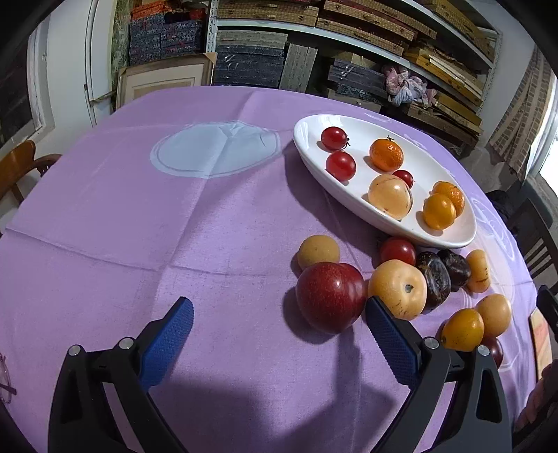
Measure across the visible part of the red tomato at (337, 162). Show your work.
Real span: about 3.0 cm
Edges: (329, 155), (353, 176)
Span in pixels = sqrt((353 - 329)^2 + (176 - 155)^2) = 32 px
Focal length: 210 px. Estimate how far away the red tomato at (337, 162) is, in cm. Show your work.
Depth = focal length * real span / span in pixels = 210 * 3.0 / 32 = 19.7 cm
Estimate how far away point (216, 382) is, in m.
0.09
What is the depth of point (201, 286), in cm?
12.9
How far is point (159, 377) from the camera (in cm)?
6.3
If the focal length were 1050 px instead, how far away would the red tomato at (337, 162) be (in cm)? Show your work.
Depth = focal length * real span / span in pixels = 1050 * 3.0 / 32 = 98.4 cm
